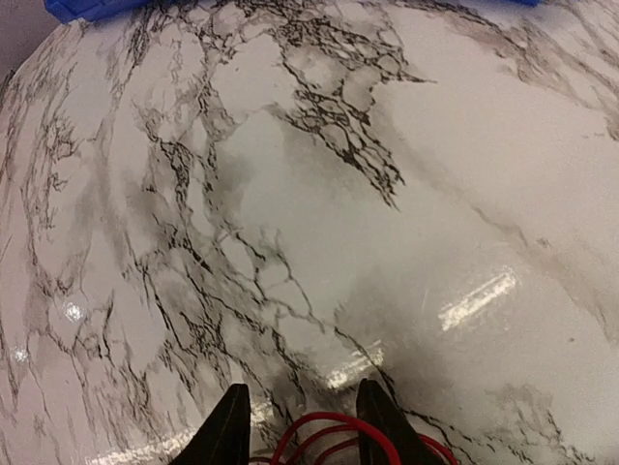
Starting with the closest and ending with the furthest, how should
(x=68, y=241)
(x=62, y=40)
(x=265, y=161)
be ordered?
(x=265, y=161), (x=68, y=241), (x=62, y=40)

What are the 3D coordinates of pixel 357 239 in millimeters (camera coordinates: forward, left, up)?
(113, -19, -3)

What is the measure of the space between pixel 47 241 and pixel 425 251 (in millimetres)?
219

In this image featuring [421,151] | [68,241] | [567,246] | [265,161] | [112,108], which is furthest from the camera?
[112,108]

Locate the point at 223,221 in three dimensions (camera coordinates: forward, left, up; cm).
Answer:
(13.3, 3.1, 0.4)

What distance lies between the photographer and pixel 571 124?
0.097m

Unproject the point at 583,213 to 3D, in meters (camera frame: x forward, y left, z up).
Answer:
(0.088, -0.099, 0.006)

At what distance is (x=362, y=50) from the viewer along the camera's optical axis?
138 mm

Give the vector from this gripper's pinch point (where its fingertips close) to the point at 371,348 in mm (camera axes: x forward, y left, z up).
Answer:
(7, -21, 14)

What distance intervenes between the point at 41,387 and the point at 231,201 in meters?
0.169

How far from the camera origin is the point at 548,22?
0.366 ft

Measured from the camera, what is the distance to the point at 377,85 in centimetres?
12.9

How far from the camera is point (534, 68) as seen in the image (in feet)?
0.355

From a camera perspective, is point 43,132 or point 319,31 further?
point 43,132

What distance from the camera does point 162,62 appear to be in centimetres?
18.9

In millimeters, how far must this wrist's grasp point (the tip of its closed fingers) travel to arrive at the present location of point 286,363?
16

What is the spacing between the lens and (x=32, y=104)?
0.908 ft

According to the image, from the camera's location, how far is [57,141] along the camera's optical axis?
0.697ft

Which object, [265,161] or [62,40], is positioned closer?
[265,161]

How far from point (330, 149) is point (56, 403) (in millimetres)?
199

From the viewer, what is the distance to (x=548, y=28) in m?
0.111

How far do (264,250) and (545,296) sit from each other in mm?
100

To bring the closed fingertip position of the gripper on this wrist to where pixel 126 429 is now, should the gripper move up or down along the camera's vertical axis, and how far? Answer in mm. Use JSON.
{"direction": "down", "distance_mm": 38}

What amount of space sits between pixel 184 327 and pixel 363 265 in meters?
0.074

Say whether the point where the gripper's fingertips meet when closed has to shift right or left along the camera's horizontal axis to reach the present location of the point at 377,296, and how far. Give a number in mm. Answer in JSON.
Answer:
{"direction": "right", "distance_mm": 24}

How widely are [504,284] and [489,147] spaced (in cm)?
5.0

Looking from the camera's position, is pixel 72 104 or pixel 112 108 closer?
pixel 112 108
